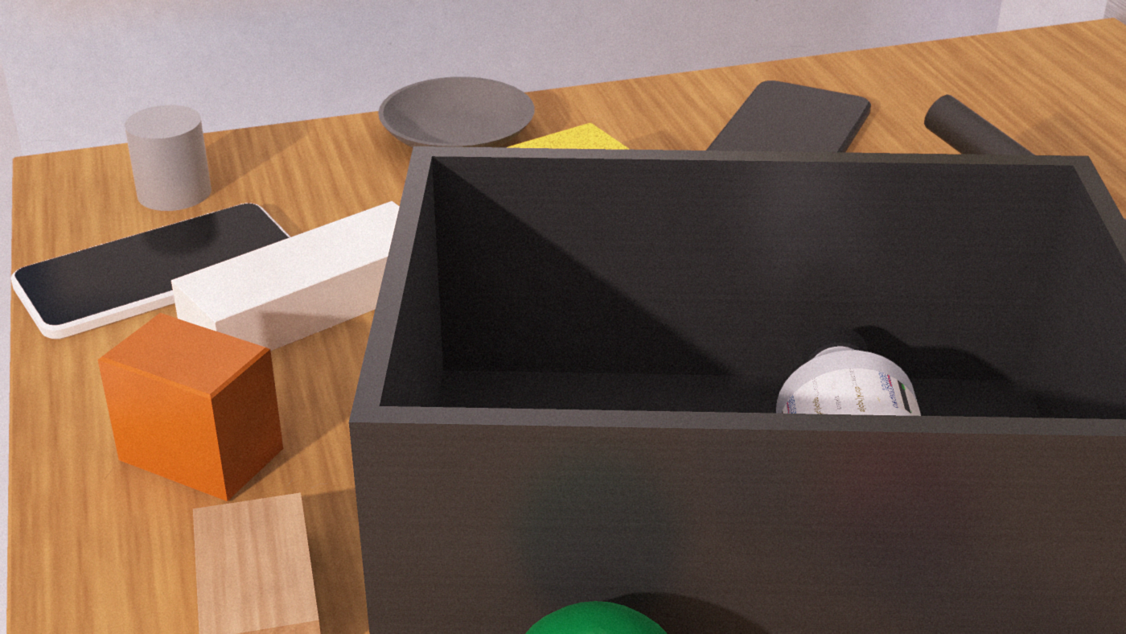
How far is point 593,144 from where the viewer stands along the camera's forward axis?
0.848m

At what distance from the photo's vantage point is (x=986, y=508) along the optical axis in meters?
0.520

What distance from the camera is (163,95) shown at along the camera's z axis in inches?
43.59

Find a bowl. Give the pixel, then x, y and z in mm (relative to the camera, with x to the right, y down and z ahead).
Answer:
[456, 113], at (-68, -130, 959)

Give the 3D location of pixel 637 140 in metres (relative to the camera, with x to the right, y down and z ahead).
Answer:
(0.046, -0.110, 0.937)

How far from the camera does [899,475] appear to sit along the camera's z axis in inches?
20.18

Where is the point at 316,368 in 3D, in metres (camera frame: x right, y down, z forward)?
(-0.121, 0.025, 0.735)

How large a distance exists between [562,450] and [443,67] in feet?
2.290

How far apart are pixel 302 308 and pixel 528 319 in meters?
0.119

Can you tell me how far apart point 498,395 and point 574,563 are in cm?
18.4

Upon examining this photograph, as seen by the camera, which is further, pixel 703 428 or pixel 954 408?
pixel 954 408

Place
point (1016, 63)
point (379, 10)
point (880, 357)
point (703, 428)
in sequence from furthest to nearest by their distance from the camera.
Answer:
point (379, 10) > point (1016, 63) > point (880, 357) > point (703, 428)

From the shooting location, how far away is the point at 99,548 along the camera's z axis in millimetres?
629

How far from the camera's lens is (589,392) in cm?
71.5

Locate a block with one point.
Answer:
[192, 405]

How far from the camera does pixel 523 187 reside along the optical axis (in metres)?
0.672

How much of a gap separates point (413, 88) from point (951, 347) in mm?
404

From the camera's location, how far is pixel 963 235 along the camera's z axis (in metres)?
0.679

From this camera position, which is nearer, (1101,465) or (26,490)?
(1101,465)
